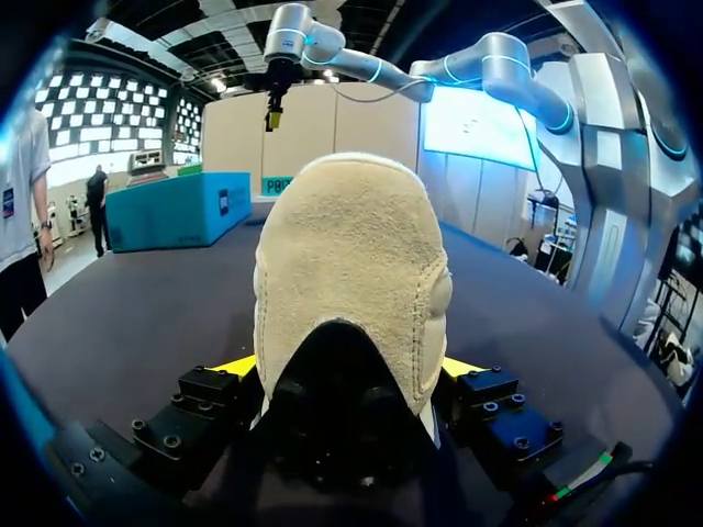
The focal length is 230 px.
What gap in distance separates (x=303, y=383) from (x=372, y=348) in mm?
25

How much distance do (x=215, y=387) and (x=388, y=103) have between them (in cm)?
242.0

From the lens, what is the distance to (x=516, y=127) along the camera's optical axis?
1257mm

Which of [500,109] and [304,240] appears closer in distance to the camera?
[304,240]

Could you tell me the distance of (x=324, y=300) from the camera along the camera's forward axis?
7.6 cm

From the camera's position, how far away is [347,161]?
0.248 feet

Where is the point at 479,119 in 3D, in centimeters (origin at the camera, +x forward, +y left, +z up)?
(143.4, -110.1, 127.0)

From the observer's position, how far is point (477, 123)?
1464 millimetres

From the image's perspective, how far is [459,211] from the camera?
2.244 metres

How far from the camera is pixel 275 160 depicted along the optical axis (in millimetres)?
2139

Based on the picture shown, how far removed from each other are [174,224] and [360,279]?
44.6 centimetres

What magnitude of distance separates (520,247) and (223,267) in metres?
2.898

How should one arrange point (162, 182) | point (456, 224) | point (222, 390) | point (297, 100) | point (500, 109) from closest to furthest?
point (222, 390), point (162, 182), point (500, 109), point (297, 100), point (456, 224)

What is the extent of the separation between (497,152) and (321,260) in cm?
208.3

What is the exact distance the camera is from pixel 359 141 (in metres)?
1.993

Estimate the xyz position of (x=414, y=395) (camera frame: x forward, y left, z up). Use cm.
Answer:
(7.3, -2.4, -4.6)

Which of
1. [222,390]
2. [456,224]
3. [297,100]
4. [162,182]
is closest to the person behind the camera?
[222,390]

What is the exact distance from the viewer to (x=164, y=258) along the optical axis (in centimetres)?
31.8

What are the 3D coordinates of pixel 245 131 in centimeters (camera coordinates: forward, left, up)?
(200.0, 111.9, 148.5)

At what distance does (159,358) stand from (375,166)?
0.666 feet

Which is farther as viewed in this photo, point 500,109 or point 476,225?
point 476,225

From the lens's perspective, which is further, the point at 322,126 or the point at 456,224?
the point at 456,224

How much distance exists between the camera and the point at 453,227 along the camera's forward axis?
65.5 centimetres
